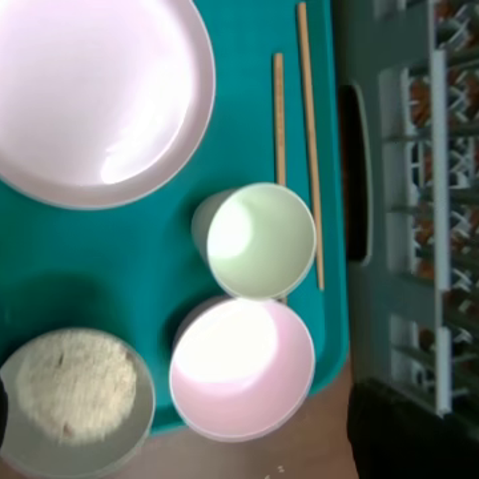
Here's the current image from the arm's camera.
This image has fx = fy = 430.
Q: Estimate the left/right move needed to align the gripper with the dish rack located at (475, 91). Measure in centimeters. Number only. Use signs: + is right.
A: +26.1
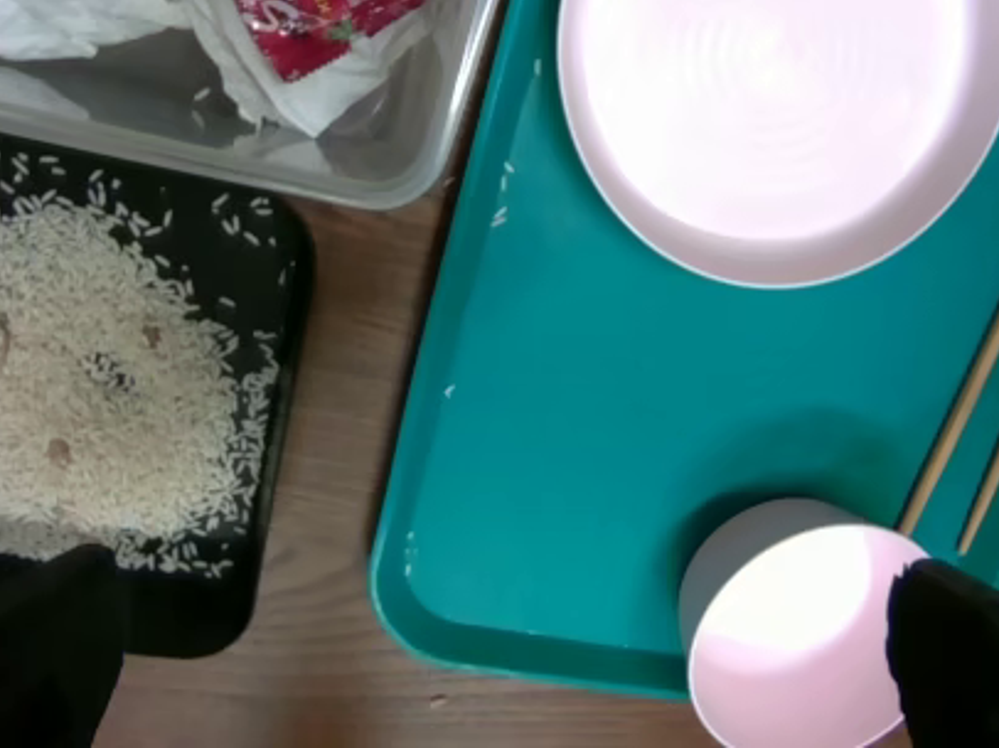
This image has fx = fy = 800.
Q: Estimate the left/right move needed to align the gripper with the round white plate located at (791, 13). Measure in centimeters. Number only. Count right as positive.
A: +11.2
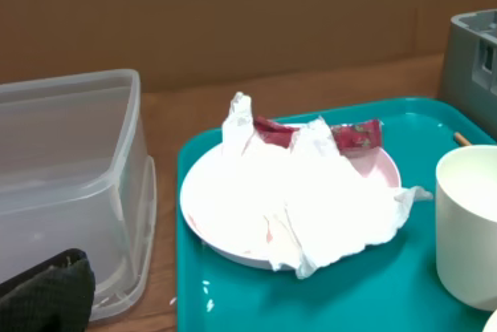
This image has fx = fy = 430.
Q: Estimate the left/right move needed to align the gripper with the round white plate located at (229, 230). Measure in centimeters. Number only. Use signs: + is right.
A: -5.6
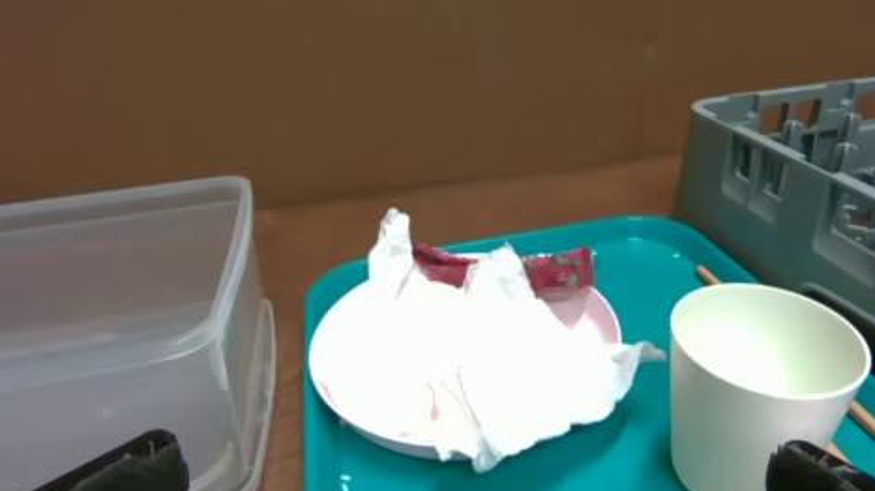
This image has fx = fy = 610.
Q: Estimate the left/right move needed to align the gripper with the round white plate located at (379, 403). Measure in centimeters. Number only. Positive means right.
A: -5.6
